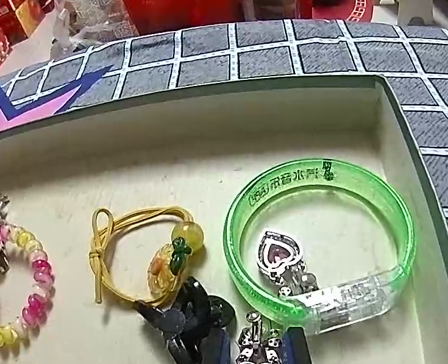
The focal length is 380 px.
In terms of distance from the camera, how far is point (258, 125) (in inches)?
7.26

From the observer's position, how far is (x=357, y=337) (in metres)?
0.12

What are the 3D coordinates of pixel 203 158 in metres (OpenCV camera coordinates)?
(-0.010, -0.012, 0.192)

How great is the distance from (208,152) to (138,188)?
4.0cm

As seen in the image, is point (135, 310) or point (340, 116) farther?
point (340, 116)

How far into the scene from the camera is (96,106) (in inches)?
7.52

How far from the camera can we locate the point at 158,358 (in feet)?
0.42

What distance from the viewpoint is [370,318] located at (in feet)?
0.40

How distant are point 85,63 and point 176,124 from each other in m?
0.17

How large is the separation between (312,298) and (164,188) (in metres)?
0.10

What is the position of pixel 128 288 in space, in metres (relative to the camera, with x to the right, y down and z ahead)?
(-0.041, 0.044, 0.151)

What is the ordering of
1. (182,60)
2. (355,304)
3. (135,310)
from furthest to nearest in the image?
1. (182,60)
2. (135,310)
3. (355,304)

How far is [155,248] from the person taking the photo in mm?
161

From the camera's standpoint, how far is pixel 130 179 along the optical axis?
192mm

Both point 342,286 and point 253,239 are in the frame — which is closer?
point 342,286

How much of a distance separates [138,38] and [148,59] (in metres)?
0.03

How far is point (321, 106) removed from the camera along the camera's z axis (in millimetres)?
176

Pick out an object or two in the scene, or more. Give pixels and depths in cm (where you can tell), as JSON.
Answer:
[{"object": "green bangle", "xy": [402, 221]}, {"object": "tray", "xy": [154, 118], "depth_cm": 18.8}, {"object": "yellow hair tie", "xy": [135, 245]}]
